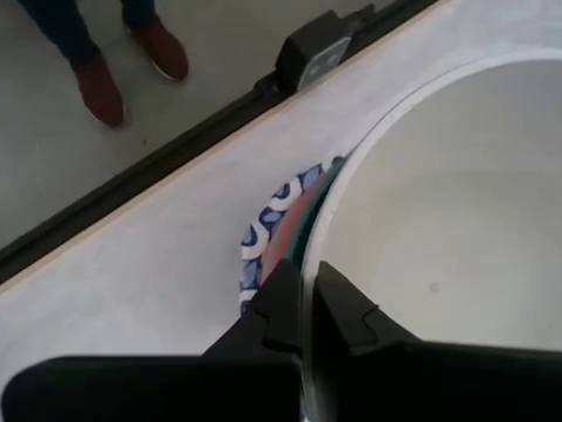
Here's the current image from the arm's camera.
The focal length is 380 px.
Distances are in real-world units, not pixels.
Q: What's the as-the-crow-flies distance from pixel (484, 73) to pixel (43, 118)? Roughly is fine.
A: 125 cm
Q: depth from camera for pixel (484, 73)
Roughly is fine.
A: 11 cm
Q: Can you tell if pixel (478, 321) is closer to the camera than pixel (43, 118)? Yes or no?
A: yes
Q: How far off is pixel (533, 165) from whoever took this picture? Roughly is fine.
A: 14 cm
